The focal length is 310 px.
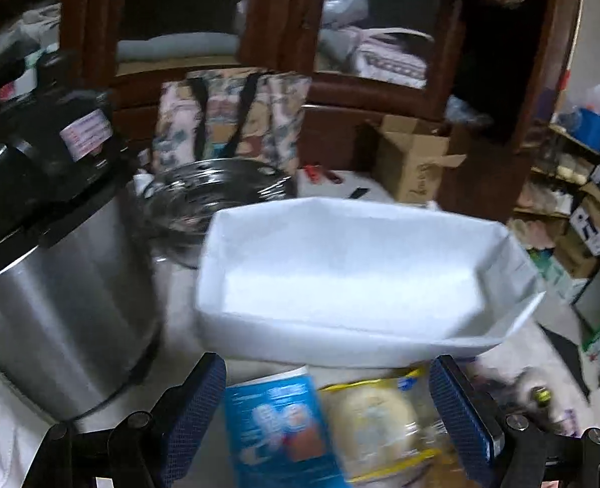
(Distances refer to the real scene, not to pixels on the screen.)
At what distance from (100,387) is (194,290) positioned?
0.168 meters

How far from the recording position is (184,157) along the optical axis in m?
0.441

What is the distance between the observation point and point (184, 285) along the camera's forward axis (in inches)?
13.51

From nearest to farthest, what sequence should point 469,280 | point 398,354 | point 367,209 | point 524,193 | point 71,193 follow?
point 71,193
point 398,354
point 367,209
point 469,280
point 524,193

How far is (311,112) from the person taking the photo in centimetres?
56.9

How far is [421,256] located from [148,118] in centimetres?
52.8

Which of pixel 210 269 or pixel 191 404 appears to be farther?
pixel 210 269

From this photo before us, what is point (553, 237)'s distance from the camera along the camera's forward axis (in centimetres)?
117.7

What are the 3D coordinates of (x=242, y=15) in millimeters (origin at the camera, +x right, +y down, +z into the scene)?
(-109, -402, 431)

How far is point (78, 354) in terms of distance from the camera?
161 mm

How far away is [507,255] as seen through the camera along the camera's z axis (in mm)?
301

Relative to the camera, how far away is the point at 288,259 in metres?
0.292

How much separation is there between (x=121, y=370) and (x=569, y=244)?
1.713 m

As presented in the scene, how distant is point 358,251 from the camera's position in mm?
296

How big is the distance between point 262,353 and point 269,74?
36.8cm

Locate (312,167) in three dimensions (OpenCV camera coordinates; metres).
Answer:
(0.024, -0.159, 0.632)

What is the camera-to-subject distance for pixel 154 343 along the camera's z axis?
27.1 cm

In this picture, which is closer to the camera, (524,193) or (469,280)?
(469,280)

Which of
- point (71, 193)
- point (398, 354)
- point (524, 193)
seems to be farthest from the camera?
point (524, 193)

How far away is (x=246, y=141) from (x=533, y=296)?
42.6 cm

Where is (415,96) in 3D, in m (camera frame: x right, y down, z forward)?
(0.238, -0.324, 0.582)

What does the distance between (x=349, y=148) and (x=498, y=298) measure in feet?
1.419

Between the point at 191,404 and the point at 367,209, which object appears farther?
the point at 367,209
